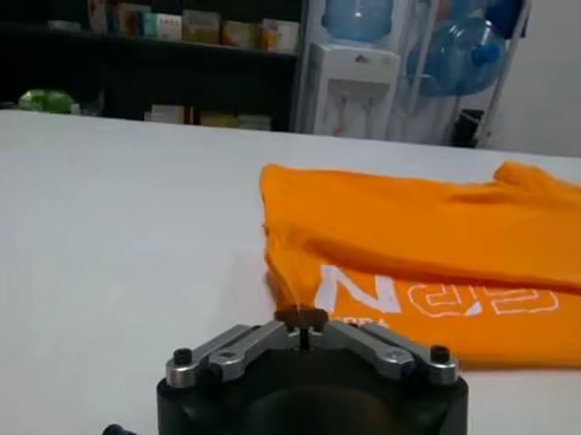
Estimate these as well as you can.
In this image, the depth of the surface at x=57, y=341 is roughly 22 cm.
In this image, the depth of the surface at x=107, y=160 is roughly 47 cm.
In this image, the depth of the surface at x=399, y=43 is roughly 174 cm.
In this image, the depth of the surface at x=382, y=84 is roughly 146 cm.
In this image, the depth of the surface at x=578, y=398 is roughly 23 cm.
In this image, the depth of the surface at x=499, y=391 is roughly 22 cm.
